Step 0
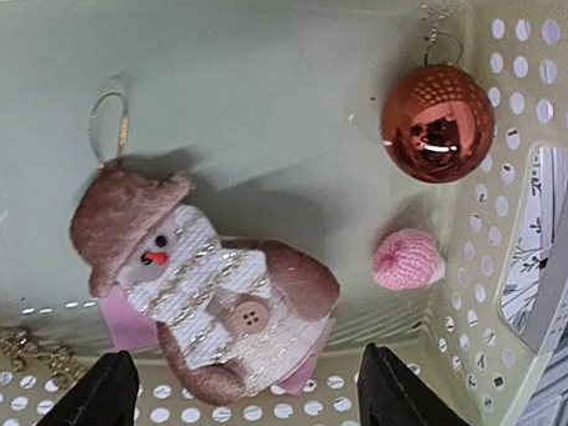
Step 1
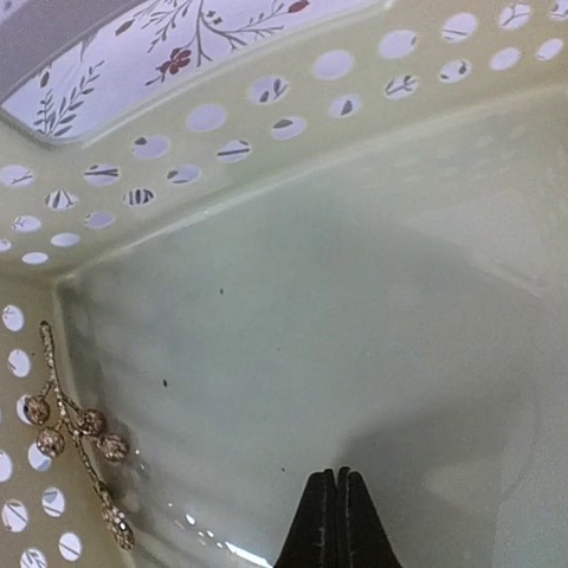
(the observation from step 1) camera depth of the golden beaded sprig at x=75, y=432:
11 centimeters
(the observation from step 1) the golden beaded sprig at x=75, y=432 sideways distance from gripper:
left by 8 centimeters
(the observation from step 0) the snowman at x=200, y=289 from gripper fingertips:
8 centimeters
